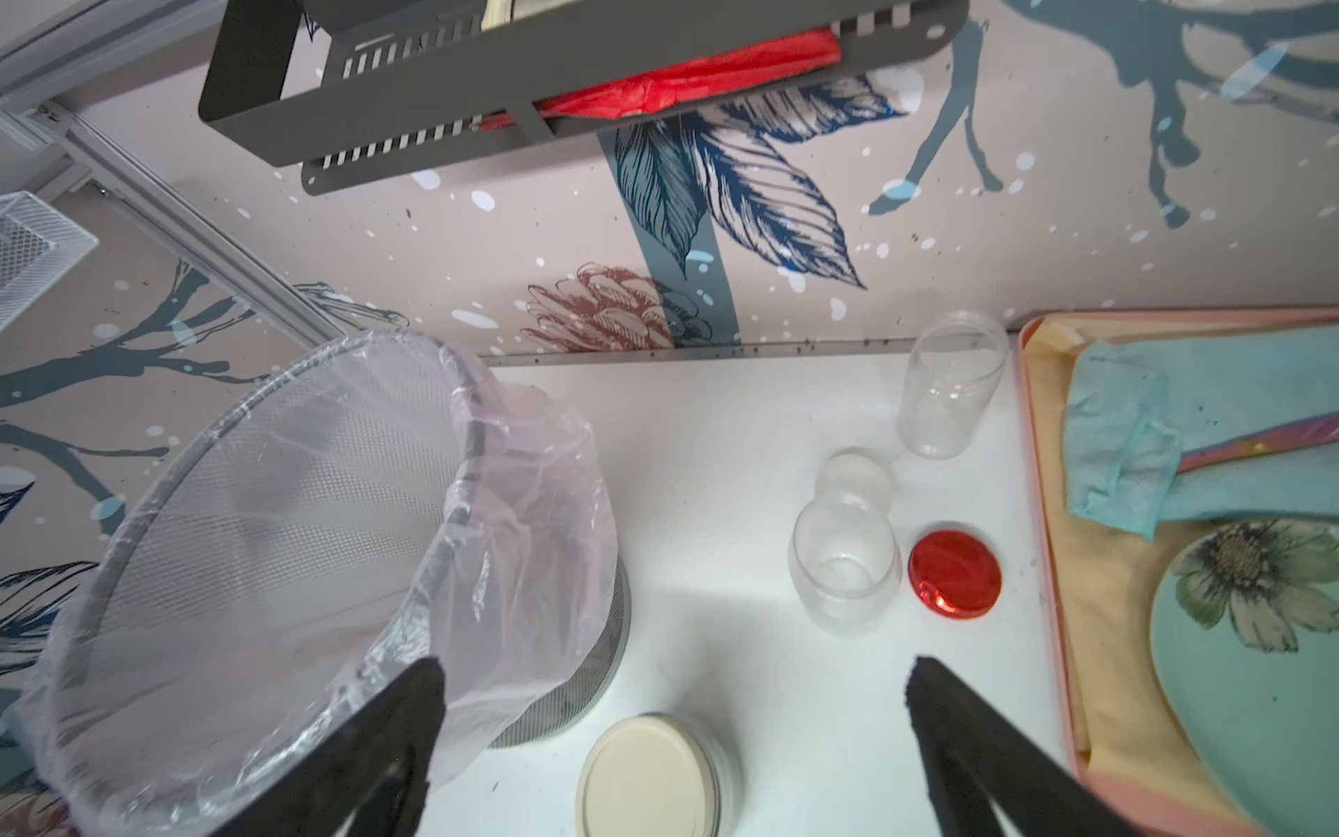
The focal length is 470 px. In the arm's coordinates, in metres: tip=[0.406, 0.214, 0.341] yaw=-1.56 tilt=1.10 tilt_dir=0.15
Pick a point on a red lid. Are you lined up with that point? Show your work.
Red lid: pixel (955, 572)
Going straight down, the gripper lands at: (790, 747)
Gap right in the image ≈ 0.142 m
Gap up in the image ≈ 0.106 m
Image right, in the arm's axes = (cos(yaw), sin(yaw)) = (cos(-1.56), sin(-1.56)) = (0.011, -1.000)
Image up, in the arm's axes = (-sin(yaw), cos(yaw)) = (1.000, 0.011)
Move = gap right × image right + gap up × image up = 0.142 × (0.011, -1.000) + 0.106 × (1.000, 0.011) = (0.108, -0.141) m
Goal = tip + move = (0.406, 0.214) + (0.108, -0.141) = (0.514, 0.073) m
Distance to move = √(0.108² + (-0.141)²) = 0.178 m
Lined up (within 0.02 m)? 0.178 ≥ 0.02, so no
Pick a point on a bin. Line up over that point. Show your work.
Bin: pixel (239, 464)
Going straight down, the gripper lands at: (790, 747)
Gap right in the image ≈ -0.322 m
Gap up in the image ≈ 0.139 m
Image right, in the arm's axes = (cos(yaw), sin(yaw)) = (cos(-1.56), sin(-1.56)) = (0.011, -1.000)
Image up, in the arm's axes = (-sin(yaw), cos(yaw)) = (1.000, 0.011)
Move = gap right × image right + gap up × image up = -0.322 × (0.011, -1.000) + 0.139 × (1.000, 0.011) = (0.135, 0.324) m
Goal = tip + move = (0.406, 0.214) + (0.135, 0.324) = (0.541, 0.538) m
Distance to move = √(0.135² + 0.324²) = 0.351 m
Lined up before the move (within 0.02 m)? 0.351 ≥ 0.02, so no
